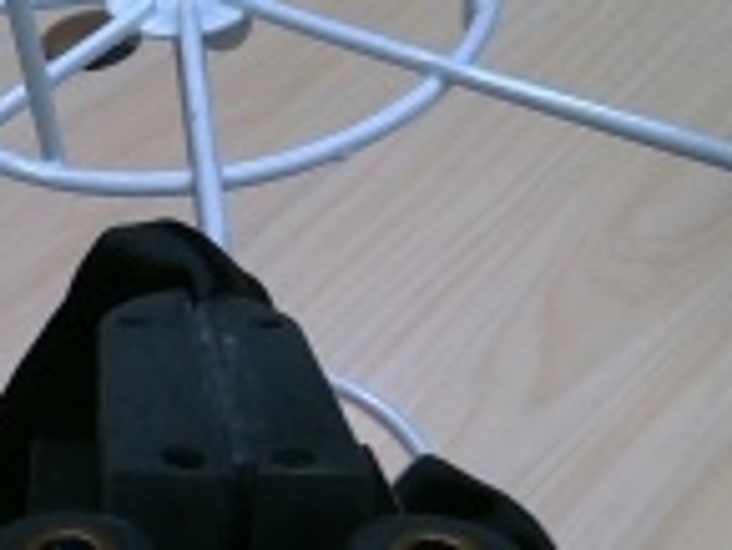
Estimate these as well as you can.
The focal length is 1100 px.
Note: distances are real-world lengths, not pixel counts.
the spot at pixel column 214, row 471 distance from the spot at pixel column 557, row 512: 284 mm
the spot at pixel column 32, row 254 distance from lens: 423 mm
the spot at pixel column 537, row 416 z distance from camera: 381 mm
the spot at pixel column 128, row 113 camera range: 481 mm
closer to camera (the spot at pixel column 492, row 471 vs the spot at pixel column 214, row 471): The spot at pixel column 214, row 471
the spot at pixel column 537, row 416 to the spot at pixel column 128, row 113 dist: 223 mm
more distant of the spot at pixel column 557, row 512 / the spot at pixel column 305, row 269: The spot at pixel column 305, row 269
